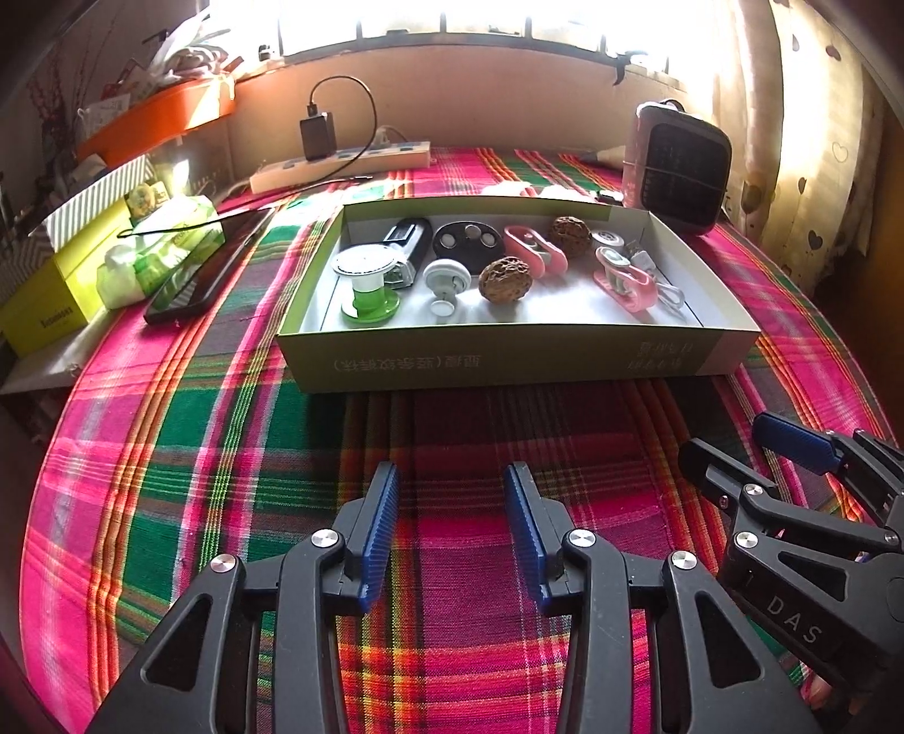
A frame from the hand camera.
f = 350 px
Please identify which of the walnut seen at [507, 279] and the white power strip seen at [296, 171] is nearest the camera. The walnut
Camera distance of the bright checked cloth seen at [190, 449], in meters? ~0.133 meters
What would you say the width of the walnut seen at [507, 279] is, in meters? ~0.030 meters
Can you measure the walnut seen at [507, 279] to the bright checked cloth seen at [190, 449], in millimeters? ~184 millimeters
